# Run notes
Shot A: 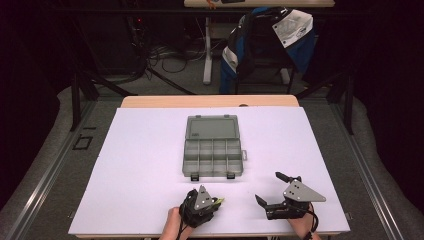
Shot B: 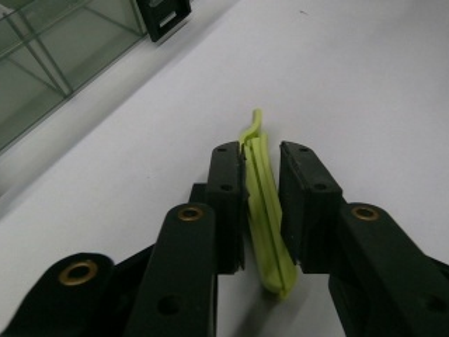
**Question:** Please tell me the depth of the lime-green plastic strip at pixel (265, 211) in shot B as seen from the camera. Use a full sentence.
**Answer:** As far as I can tell, the lime-green plastic strip at pixel (265, 211) in shot B is 9.5 centimeters from the camera.

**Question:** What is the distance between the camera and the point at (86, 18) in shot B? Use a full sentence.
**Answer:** The camera is separated from the point at (86, 18) in shot B by 12.4 centimeters.

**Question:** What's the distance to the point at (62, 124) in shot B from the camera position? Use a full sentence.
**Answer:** The distance from the camera to the point at (62, 124) in shot B is 13.3 centimeters.

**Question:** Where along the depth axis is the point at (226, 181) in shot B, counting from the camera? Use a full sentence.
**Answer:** Relative to the camera, the point at (226, 181) in shot B sits at a depth of 7.8 centimeters.

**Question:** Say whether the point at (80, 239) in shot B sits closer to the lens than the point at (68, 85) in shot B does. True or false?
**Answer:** True.

